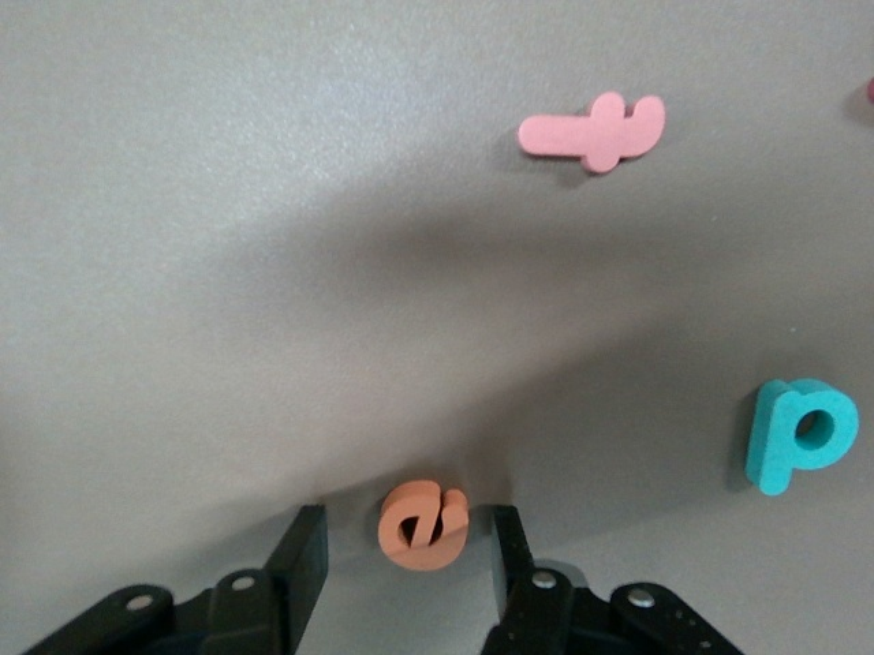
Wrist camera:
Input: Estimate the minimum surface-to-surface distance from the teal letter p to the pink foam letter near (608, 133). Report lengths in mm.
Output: 72
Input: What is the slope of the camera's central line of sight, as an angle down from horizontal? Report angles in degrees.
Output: 76
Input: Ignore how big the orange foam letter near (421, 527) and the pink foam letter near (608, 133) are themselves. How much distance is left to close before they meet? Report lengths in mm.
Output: 91
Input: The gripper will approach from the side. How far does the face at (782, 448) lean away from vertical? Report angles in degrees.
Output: 89
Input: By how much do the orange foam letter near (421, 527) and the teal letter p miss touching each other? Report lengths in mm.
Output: 79
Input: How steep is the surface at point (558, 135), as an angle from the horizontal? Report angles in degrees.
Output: 4
